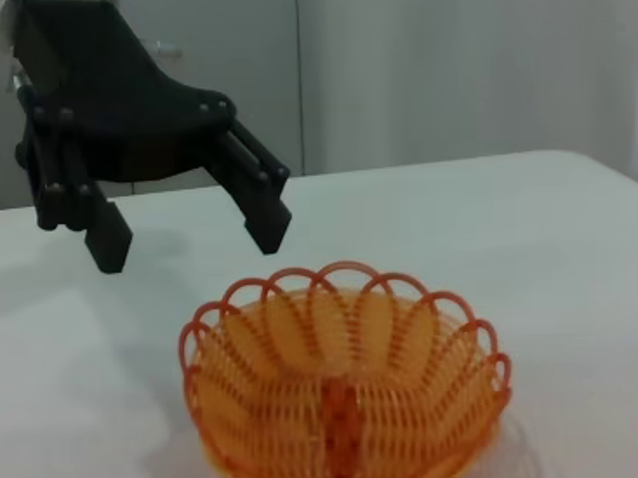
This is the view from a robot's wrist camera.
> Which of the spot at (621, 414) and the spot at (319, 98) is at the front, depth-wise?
The spot at (621, 414)
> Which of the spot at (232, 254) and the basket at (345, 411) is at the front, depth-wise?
The basket at (345, 411)
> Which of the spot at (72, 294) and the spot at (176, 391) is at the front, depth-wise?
The spot at (176, 391)
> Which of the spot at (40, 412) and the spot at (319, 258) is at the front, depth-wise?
The spot at (40, 412)
